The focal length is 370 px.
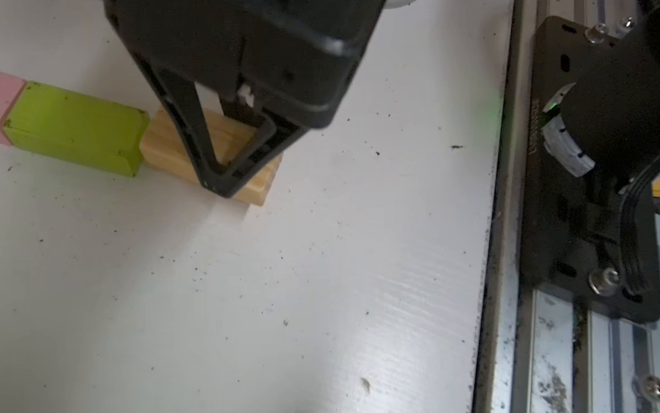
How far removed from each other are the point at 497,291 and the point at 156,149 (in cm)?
18.2

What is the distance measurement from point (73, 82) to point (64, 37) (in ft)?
0.104

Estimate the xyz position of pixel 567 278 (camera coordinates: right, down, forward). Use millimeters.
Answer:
(117, 36, 202)

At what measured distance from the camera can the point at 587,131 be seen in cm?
22.4

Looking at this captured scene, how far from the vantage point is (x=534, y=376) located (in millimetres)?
183

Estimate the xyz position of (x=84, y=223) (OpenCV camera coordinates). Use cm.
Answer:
(-11.5, 0.7, 15.9)

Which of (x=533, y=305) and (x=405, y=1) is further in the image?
(x=405, y=1)

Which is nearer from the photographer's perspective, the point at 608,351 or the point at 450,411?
the point at 450,411

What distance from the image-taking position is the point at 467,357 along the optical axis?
0.180 metres

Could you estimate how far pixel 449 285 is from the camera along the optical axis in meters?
0.195

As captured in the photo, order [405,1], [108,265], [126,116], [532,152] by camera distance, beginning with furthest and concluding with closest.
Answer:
[405,1] → [532,152] → [126,116] → [108,265]

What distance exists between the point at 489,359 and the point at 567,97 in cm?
14.7

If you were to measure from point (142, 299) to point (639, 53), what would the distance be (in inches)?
9.87

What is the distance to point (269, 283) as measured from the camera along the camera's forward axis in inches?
6.69

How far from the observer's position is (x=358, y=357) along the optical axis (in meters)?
0.166

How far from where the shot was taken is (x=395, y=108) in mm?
240

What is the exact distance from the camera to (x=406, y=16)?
0.281 meters

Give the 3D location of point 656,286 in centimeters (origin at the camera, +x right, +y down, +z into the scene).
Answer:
(16.4, 4.0, 21.2)

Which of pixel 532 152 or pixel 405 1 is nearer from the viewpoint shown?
pixel 532 152

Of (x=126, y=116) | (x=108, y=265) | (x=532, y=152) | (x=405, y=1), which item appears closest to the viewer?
(x=108, y=265)

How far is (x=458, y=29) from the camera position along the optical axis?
28.8cm

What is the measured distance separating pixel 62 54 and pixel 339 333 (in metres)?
0.208

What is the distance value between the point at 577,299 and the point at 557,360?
0.104 feet
